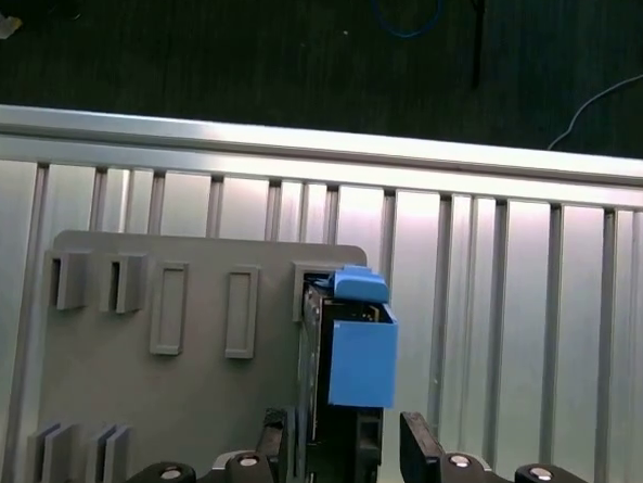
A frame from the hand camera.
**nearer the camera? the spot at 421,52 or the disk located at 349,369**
the disk located at 349,369

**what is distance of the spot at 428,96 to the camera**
The depth is 115.5 centimeters.

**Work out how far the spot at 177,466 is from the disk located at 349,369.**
approx 5.6 centimeters

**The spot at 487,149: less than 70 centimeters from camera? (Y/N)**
Y.

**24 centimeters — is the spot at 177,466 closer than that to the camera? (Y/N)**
Y.

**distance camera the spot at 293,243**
The depth is 28.6 centimeters.

